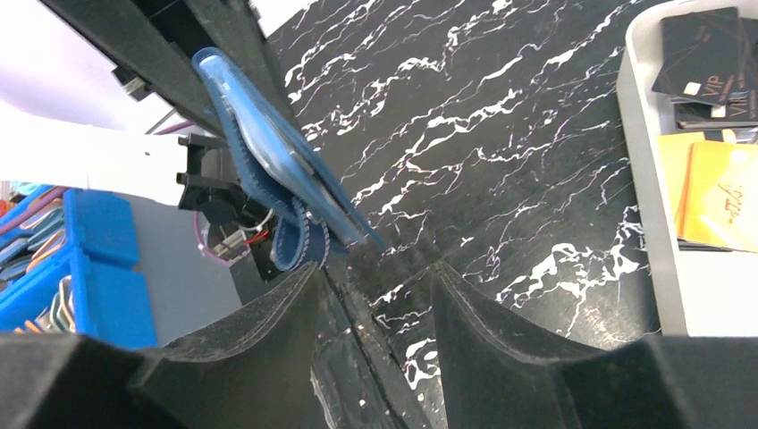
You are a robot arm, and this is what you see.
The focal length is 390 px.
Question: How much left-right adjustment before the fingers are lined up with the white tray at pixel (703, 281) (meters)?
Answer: right: 0.291 m

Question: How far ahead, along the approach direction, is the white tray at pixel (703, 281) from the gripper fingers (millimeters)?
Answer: 86 mm

